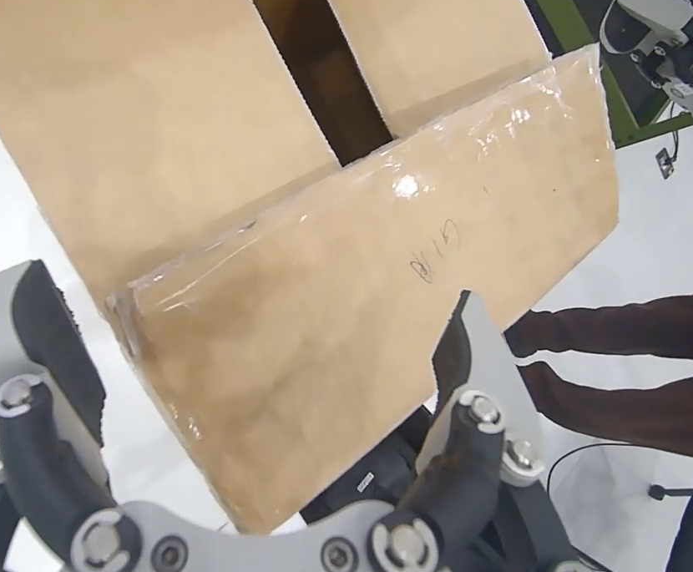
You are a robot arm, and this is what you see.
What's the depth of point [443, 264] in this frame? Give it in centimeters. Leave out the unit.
21.1
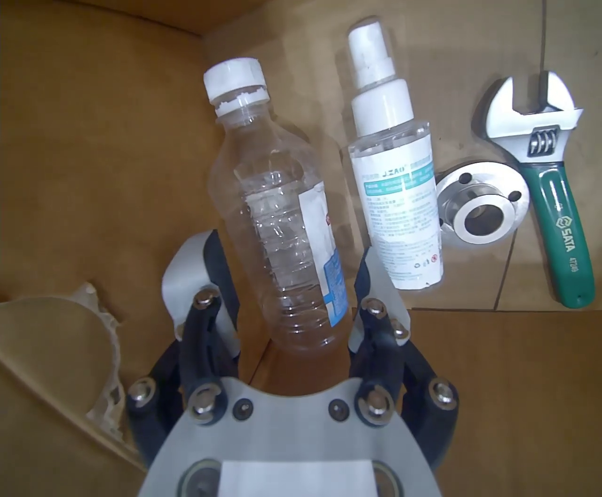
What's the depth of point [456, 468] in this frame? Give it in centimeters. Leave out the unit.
10.3
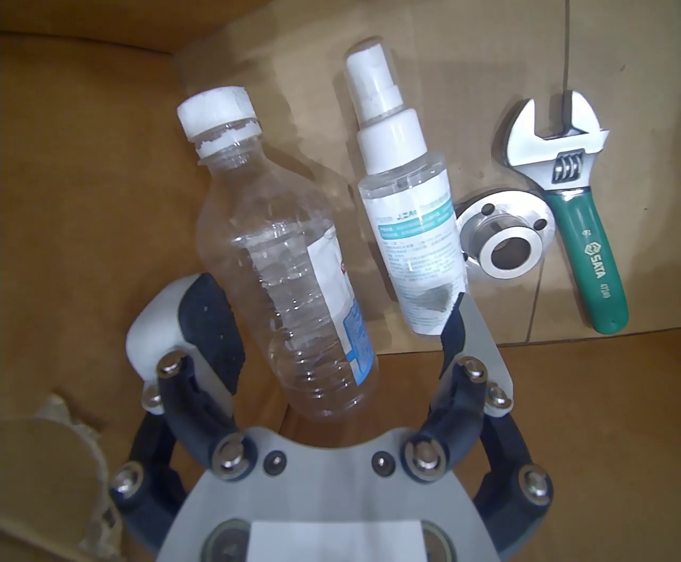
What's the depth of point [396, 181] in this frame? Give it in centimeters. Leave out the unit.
11.4
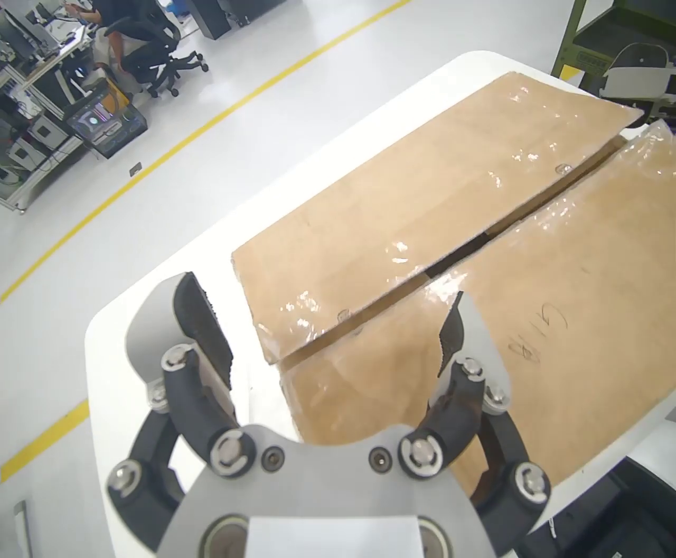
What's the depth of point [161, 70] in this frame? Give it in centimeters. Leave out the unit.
221.8
